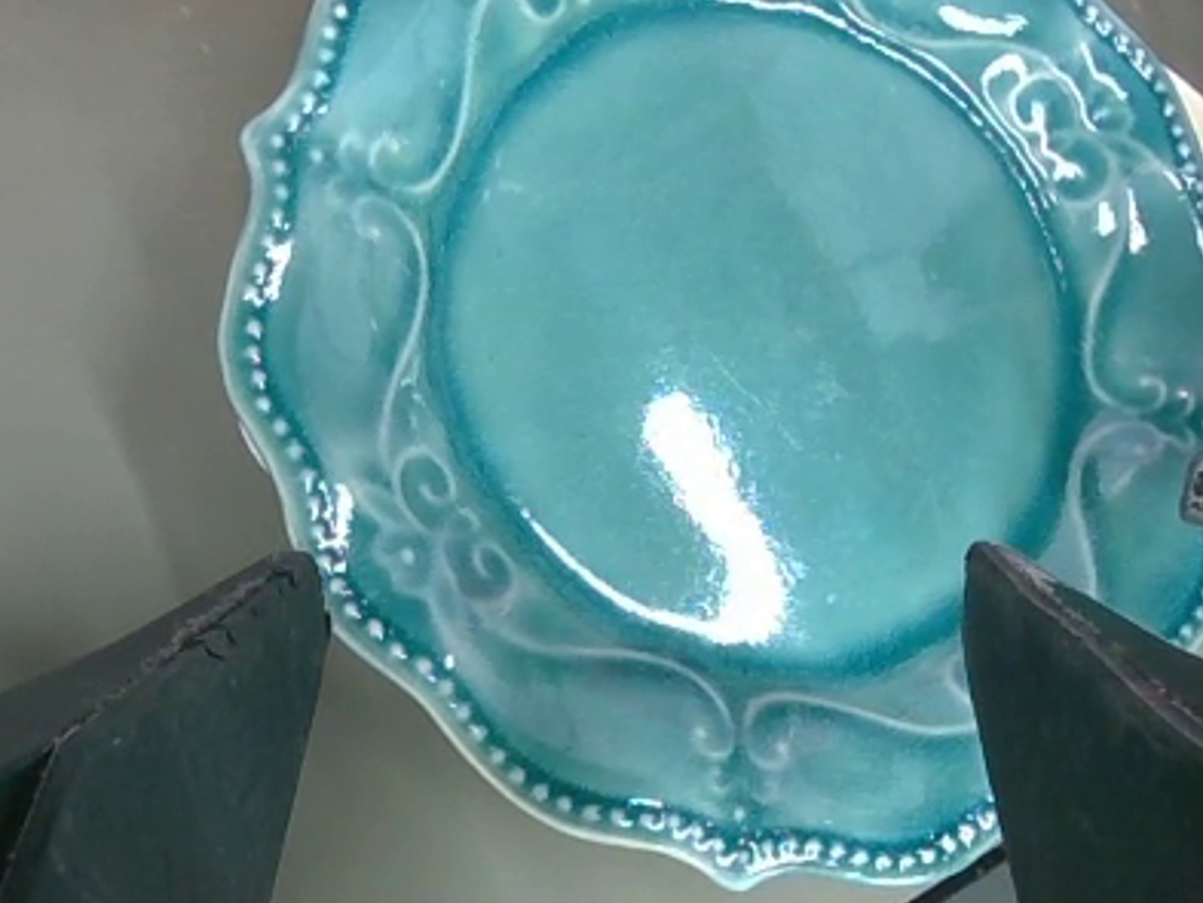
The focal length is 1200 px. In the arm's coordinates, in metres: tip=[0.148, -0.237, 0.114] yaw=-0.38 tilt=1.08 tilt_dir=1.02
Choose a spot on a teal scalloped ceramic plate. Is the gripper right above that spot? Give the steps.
Teal scalloped ceramic plate: pixel (733, 246)
Spot straight below the gripper: (540, 595)
Offset right in the picture ≈ 0.039 m
Offset up in the picture ≈ 0.069 m
Picture right, in the arm's axes = (cos(yaw), sin(yaw)) = (cos(-0.38), sin(-0.38)) = (0.929, -0.371)
Picture up, in the arm's axes = (-sin(yaw), cos(yaw)) = (0.371, 0.929)
Move = offset right × picture right + offset up × picture up = 0.039 × (0.929, -0.371) + 0.069 × (0.371, 0.929) = (0.062, 0.050) m
New position = tip + move = (0.148, -0.237) + (0.062, 0.050) = (0.210, -0.187) m
Length of the move = √(0.062² + 0.050²) = 0.080 m
Lined up (within 0.02 m)? 0.080 ≥ 0.02, so no
